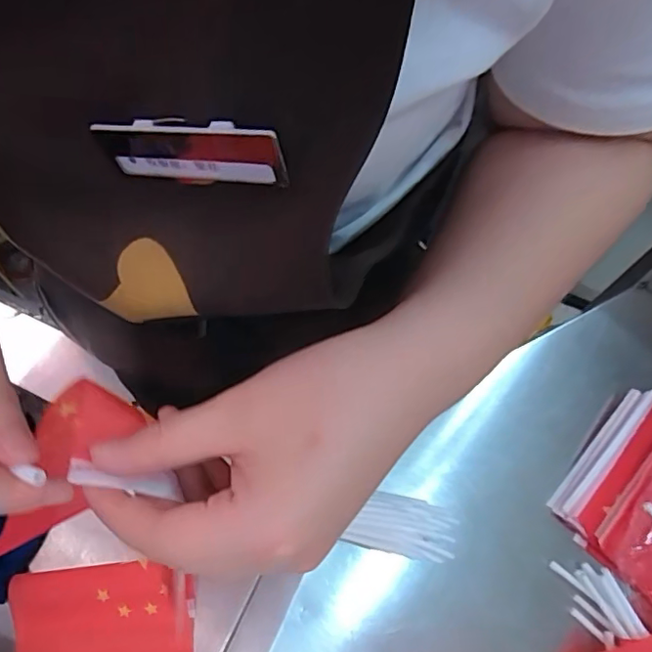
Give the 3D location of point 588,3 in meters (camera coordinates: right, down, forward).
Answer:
(0.078, -0.097, 0.197)

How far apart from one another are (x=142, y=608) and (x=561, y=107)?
394 mm

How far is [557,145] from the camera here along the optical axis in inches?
11.06

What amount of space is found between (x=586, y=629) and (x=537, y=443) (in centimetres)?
15.8

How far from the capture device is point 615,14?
0.20 m

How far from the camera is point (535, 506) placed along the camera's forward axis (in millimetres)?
484

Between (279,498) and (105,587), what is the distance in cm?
29.5

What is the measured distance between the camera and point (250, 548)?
161mm

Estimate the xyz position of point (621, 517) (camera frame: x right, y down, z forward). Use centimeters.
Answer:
(24.7, 16.6, 48.1)

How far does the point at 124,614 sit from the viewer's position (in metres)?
0.37

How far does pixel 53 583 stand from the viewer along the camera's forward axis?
1.211 ft

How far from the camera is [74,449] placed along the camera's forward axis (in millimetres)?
184

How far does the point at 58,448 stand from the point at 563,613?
1.456 ft

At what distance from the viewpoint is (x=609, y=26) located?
20.9cm

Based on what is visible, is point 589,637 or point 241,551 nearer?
point 241,551

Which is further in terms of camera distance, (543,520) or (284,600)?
(543,520)

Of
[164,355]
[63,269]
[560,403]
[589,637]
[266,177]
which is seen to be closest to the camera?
[266,177]

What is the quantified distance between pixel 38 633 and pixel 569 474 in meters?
0.45

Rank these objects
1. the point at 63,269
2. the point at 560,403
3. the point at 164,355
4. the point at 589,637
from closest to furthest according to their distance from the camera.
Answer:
the point at 63,269, the point at 164,355, the point at 589,637, the point at 560,403

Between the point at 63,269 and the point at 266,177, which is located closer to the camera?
the point at 266,177

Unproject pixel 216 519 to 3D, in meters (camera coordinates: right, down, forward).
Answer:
(-0.034, 0.060, 0.161)

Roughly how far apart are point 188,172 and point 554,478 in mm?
425

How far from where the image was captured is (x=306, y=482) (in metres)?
0.17
